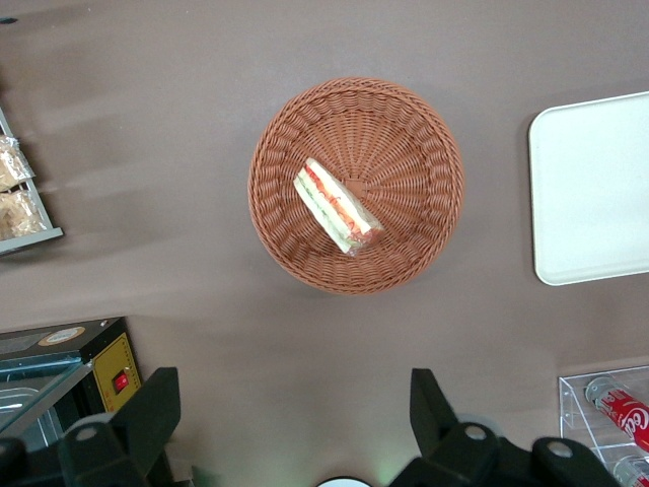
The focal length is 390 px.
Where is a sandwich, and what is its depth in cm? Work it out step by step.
Pixel: (337, 206)
Endpoints: (316, 221), (348, 191)
Size in pixels = sqrt((348 - 316)^2 + (221 - 191)^2) = 44 px
True size ≈ 5.6 cm
Depth = focal length * true size / size in pixels = 390 * 5.6 / 44 = 49.6 cm
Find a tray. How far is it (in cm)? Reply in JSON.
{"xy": [593, 193], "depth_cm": 58.0}
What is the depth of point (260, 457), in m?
0.70
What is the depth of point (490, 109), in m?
0.56
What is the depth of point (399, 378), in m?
0.66
